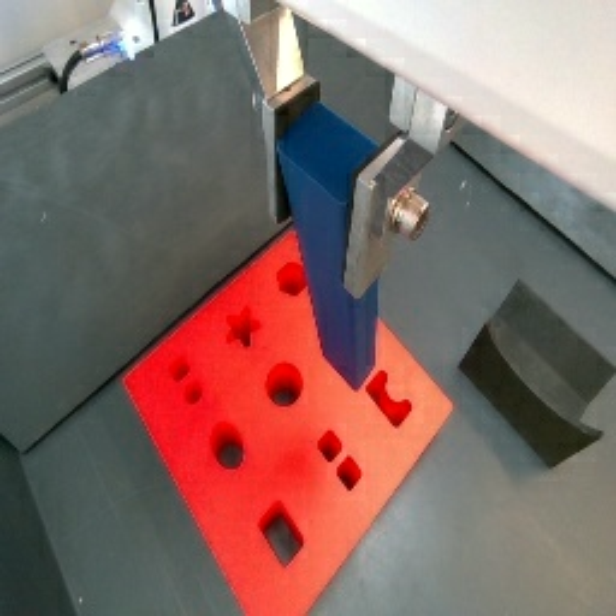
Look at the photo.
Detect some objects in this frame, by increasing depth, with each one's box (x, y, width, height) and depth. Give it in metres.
red shape sorting board: [125, 233, 327, 383]; 0.332 m
black curved block: [460, 282, 156, 185]; 0.416 m

